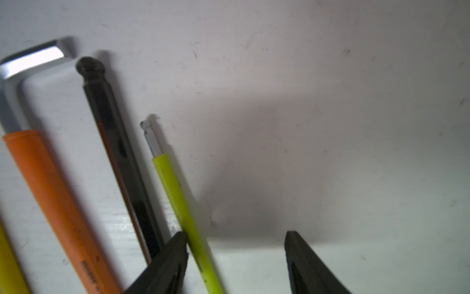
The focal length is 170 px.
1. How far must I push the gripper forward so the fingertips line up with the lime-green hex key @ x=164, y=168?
1.4 centimetres.
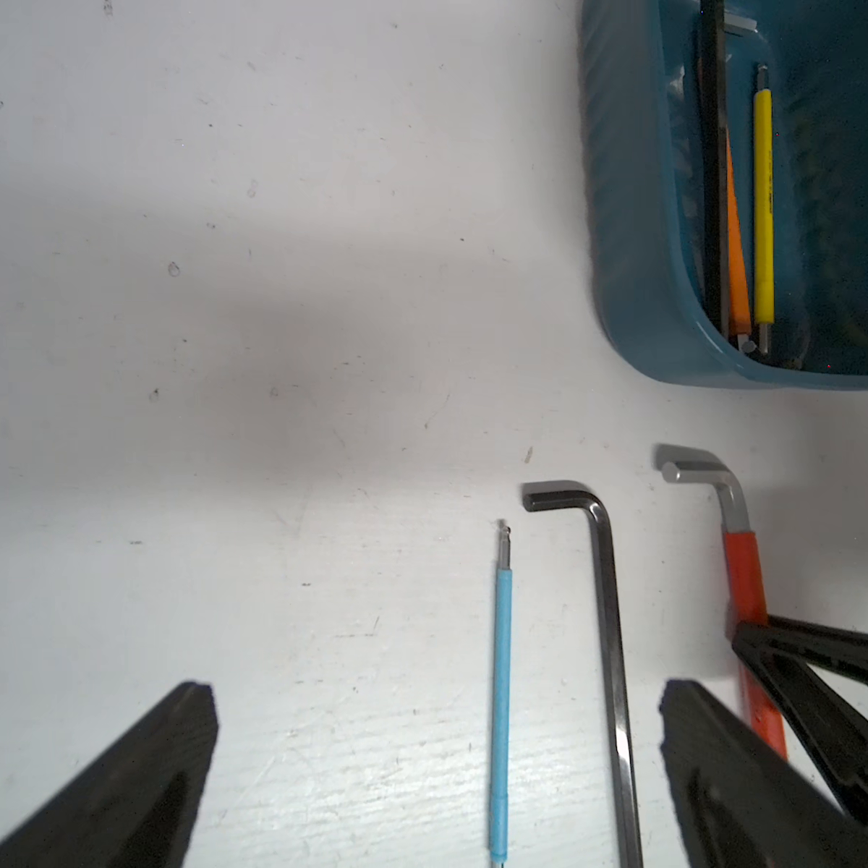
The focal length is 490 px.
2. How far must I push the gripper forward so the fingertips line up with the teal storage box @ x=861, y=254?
20.7 centimetres.
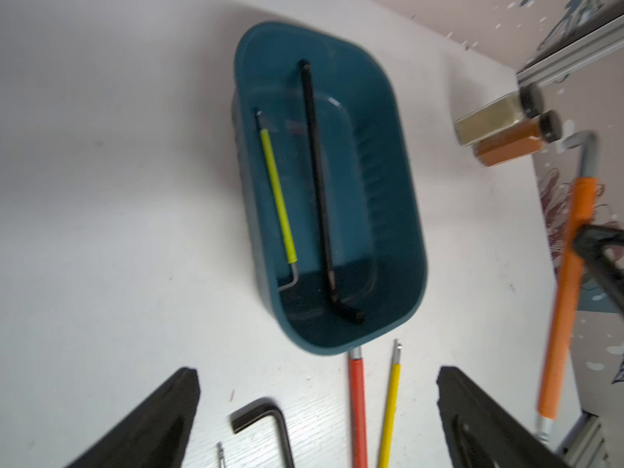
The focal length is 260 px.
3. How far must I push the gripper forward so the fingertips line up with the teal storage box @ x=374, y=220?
21.2 centimetres.
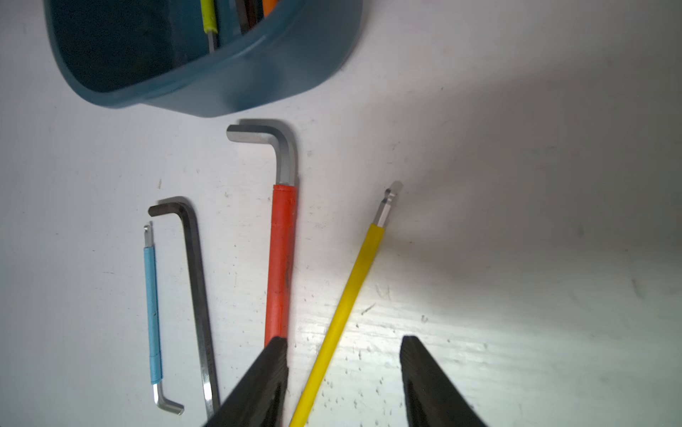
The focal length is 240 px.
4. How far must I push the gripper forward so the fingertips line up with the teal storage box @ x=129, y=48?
11.0 centimetres.
